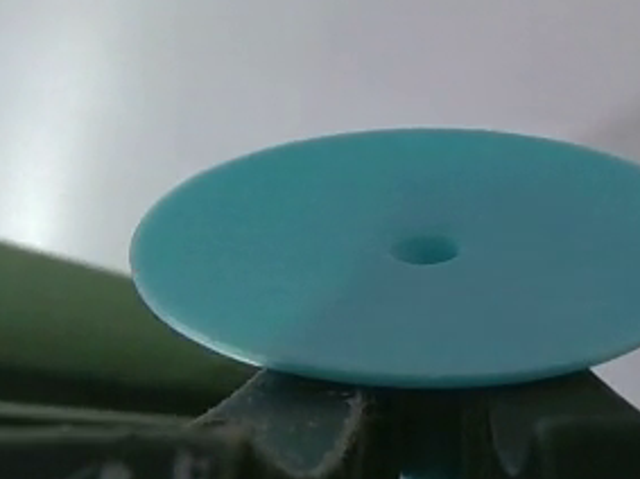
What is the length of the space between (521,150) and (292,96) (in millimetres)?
595

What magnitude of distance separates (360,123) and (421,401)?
70.0 centimetres

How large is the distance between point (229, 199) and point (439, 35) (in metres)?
0.547

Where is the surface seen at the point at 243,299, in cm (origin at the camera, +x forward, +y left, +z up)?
(10.0, 0.8, -0.6)

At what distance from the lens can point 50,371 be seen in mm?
2523

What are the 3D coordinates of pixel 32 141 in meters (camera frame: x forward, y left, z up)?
(0.757, 0.230, 0.082)

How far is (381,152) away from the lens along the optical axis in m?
0.136

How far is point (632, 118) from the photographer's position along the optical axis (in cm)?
81.0

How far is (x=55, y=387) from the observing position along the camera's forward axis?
8.308ft

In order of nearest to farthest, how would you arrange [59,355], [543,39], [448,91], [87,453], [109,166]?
[87,453], [543,39], [448,91], [109,166], [59,355]

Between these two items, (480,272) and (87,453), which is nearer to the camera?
(87,453)

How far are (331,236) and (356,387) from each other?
30mm

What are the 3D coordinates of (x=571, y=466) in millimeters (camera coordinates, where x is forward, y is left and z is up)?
(34, -10, -9)

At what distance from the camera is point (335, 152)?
0.137m

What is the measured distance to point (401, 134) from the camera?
14.1cm

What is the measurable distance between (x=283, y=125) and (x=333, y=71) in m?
0.100

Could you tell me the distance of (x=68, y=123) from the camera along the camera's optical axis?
0.732 metres

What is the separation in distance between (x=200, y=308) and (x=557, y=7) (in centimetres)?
57.3

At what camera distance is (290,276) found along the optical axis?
0.105m

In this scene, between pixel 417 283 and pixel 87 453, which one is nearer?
pixel 87 453

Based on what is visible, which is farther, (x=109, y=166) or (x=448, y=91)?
(x=109, y=166)

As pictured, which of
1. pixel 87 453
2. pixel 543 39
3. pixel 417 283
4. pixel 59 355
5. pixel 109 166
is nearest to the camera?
pixel 87 453

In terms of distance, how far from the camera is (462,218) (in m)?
0.117
